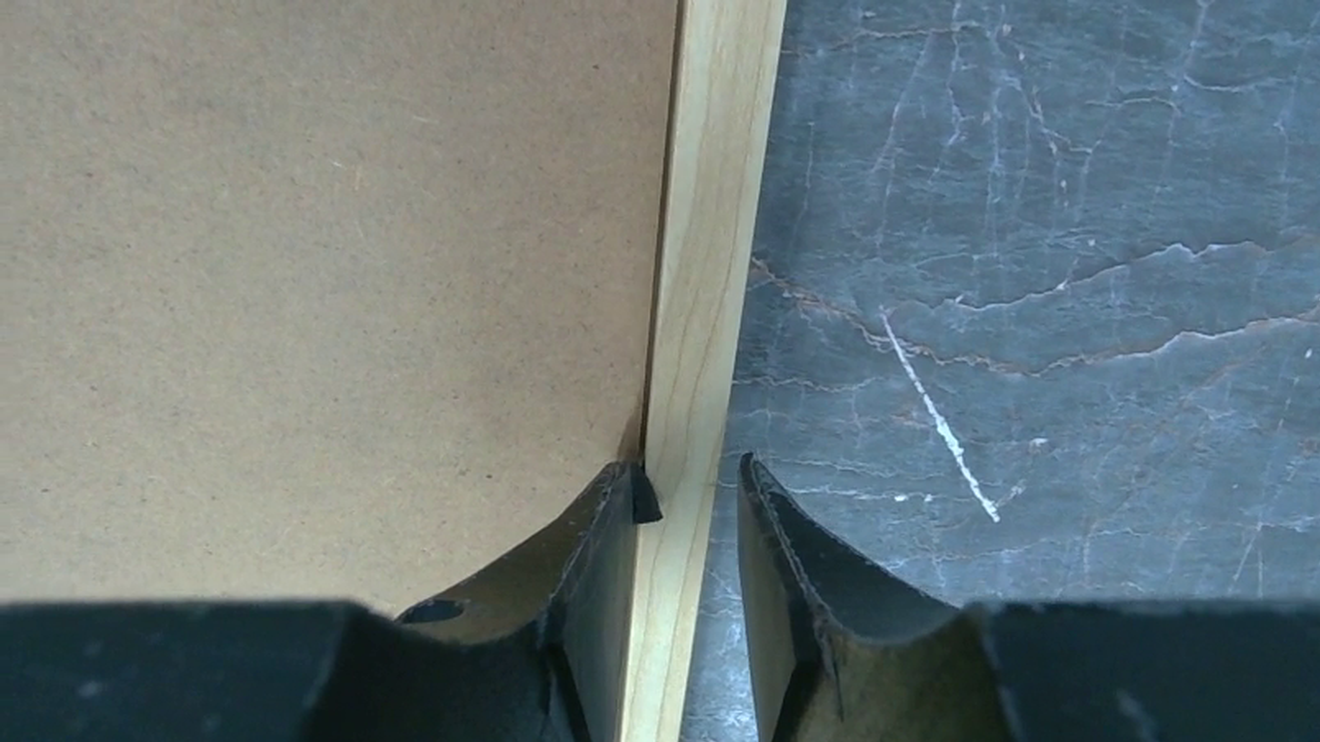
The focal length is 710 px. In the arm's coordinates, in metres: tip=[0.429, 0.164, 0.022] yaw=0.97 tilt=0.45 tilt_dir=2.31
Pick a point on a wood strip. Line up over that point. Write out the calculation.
Wood strip: pixel (708, 212)
Spot straight below the gripper: (683, 469)
Error right in the image ≈ 0.005 m
Error up in the image ≈ 0.054 m
Image right, in the arm's axes = (cos(yaw), sin(yaw)) = (cos(0.97), sin(0.97)) = (0.565, 0.825)
Image up, in the arm's axes = (-sin(yaw), cos(yaw)) = (-0.825, 0.565)
Move = error right · image right + error up · image up = 0.005 · (0.565, 0.825) + 0.054 · (-0.825, 0.565) = (-0.042, 0.035) m
Goal = tip + move = (0.429, 0.164) + (-0.042, 0.035) = (0.387, 0.199) m
Distance to move = √((-0.042)² + 0.035²) = 0.055 m
Lined up to begin with (within 0.02 m)? 0.055 ≥ 0.02, so no
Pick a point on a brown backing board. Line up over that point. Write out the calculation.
Brown backing board: pixel (330, 187)
Spot straight below the gripper: (683, 469)
Error right in the image ≈ -0.061 m
Error up in the image ≈ 0.059 m
Image right, in the arm's axes = (cos(yaw), sin(yaw)) = (cos(0.97), sin(0.97)) = (0.565, 0.825)
Image up, in the arm's axes = (-sin(yaw), cos(yaw)) = (-0.825, 0.565)
Move = error right · image right + error up · image up = -0.061 · (0.565, 0.825) + 0.059 · (-0.825, 0.565) = (-0.083, -0.017) m
Goal = tip + move = (0.429, 0.164) + (-0.083, -0.017) = (0.346, 0.147) m
Distance to move = √((-0.083)² + (-0.017)²) = 0.085 m
Lined up to begin with (within 0.02 m)? 0.085 ≥ 0.02, so no
